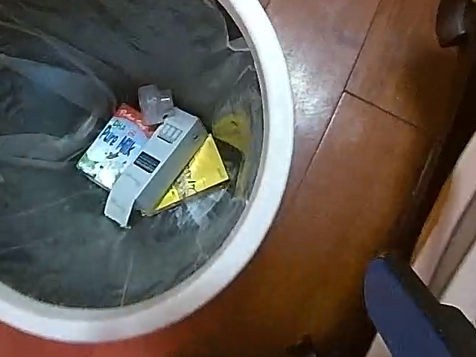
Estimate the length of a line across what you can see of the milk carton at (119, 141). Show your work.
True size ≈ 8.5 cm
Edges: (91, 179), (140, 114)
Size in pixels = √((140 − 91)² + (179 − 114)²) = 81 px
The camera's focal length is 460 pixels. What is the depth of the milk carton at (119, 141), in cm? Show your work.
Depth = focal length × true size / size in pixels = 460 × 8.5 / 81 = 48.3 cm
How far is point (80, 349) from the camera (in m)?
0.499
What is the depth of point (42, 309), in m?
0.244
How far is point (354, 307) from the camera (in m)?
0.450
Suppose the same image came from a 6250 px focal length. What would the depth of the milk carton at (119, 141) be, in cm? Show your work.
Depth = focal length × true size / size in pixels = 6250 × 8.5 / 81 = 655.9 cm
